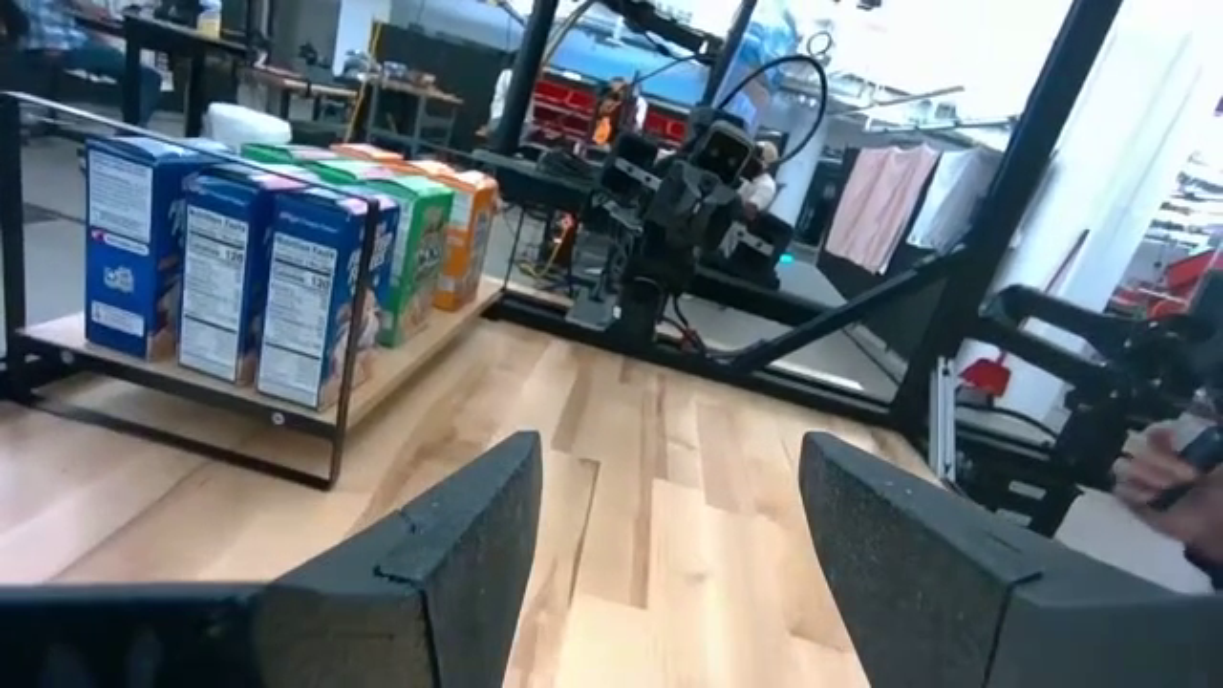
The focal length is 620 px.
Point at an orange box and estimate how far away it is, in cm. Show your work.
Position in the image: (469, 228)
Edge pixels: (465, 172), (467, 302)
Size in the image = √((467 - 465)² + (302 - 172)²) = 130 px
Real size ≈ 12.9 cm
Distance = focal length · real size / size in the image = 620 · 12.9 / 130 = 61.5 cm
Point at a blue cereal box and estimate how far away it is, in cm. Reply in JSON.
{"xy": [312, 318], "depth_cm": 33.9}
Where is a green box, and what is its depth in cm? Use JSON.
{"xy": [427, 199], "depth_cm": 46.3}
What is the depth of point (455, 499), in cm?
7.8
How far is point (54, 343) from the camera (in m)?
0.36
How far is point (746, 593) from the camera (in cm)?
39.4
